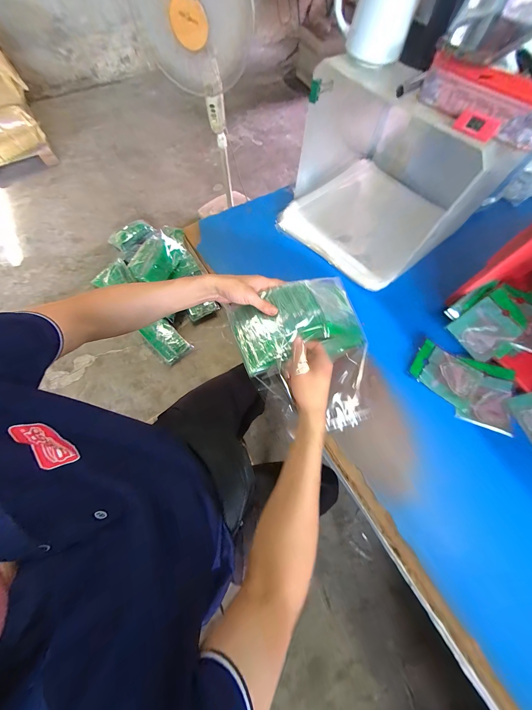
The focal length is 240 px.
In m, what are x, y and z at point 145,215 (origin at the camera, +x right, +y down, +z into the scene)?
(-0.850, -0.984, 1.647)

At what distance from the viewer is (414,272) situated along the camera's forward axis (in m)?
0.57

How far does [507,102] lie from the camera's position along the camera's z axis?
0.32m

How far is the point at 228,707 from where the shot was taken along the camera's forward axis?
20.2 centimetres

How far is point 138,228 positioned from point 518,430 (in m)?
1.95

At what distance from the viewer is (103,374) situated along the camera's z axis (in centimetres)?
123.9

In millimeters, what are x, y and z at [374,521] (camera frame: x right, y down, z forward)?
(185, 283, 427)

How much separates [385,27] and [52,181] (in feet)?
8.08

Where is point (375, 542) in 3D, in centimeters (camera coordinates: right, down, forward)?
(44.1, 75.2, 100.8)

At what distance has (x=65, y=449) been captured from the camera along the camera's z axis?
253mm

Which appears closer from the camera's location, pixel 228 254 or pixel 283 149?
pixel 228 254

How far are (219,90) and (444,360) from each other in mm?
1335

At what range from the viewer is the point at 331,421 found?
46.0 cm

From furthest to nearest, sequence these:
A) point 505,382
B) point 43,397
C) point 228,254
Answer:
point 228,254, point 505,382, point 43,397

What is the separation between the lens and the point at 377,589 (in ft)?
3.15

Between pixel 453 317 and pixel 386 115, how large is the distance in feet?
1.88

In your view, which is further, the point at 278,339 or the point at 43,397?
the point at 278,339

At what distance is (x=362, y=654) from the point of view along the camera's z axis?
35.36 inches

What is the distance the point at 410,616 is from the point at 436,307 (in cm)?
110.1

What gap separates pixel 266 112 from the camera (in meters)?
1.97

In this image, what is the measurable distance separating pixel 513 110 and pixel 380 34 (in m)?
0.25

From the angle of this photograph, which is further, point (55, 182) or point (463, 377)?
point (55, 182)

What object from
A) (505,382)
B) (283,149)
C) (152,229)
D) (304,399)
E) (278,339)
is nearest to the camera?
(304,399)
